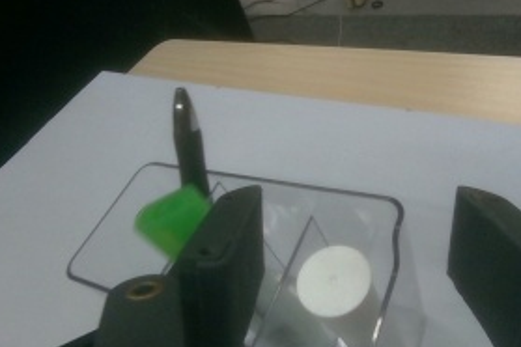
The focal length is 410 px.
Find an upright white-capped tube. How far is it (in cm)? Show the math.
Pixel: (333, 280)
Edge pixels: (322, 320), (370, 268)
Span in pixels = sqrt((370 - 322)^2 + (320 - 268)^2) = 71 px
Actual span ≈ 2.4 cm
Distance from the camera = focal length * actual span / span in pixels = 410 * 2.4 / 71 = 13.9 cm
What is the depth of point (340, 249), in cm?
15.0
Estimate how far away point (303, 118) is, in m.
0.339
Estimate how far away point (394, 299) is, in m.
0.142
